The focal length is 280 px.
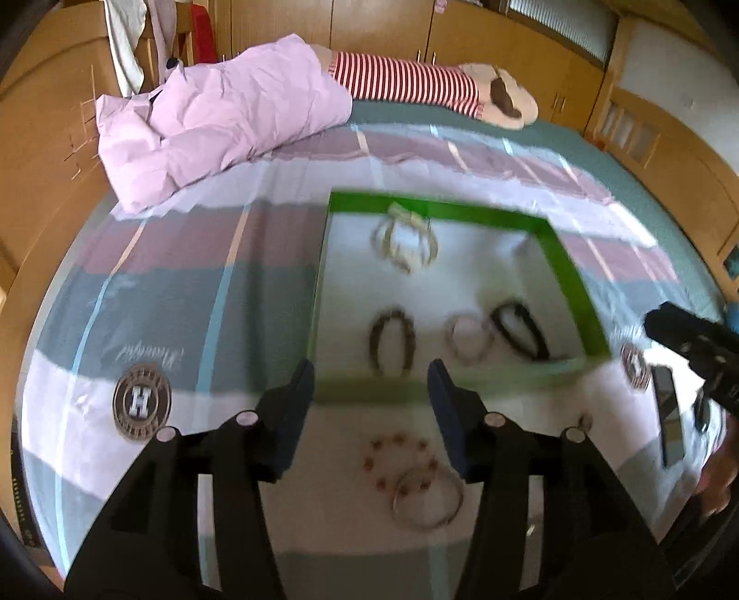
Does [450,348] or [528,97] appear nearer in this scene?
[450,348]

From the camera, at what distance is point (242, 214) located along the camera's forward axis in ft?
1.194

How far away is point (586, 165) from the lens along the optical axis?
74.2 cm

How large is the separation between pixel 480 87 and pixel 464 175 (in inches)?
23.14

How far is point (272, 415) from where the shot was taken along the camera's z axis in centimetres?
7.7

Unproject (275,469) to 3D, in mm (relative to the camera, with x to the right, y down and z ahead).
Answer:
(-25, 47, 62)

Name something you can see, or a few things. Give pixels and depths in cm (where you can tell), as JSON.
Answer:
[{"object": "green-edged tray", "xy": [572, 287], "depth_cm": 26.1}, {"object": "light bracelet", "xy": [468, 337]}, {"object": "pink quilt", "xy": [221, 120], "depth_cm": 38.5}, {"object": "metal bangle", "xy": [427, 501]}, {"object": "black bracelet", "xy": [518, 329]}, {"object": "dark bracelet", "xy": [391, 340]}]

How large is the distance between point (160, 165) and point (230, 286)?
268 millimetres

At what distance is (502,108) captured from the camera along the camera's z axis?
2.419 ft

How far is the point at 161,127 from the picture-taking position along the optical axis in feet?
1.150

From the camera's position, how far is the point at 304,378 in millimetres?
103

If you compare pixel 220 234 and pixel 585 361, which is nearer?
pixel 585 361

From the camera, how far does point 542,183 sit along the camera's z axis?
532mm

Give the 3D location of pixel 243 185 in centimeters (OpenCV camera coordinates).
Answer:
(-20.6, -17.6, 40.9)

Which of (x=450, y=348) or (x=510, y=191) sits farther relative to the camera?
(x=510, y=191)

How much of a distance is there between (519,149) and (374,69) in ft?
1.701

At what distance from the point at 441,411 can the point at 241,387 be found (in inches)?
7.50

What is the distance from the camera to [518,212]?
12.12 inches
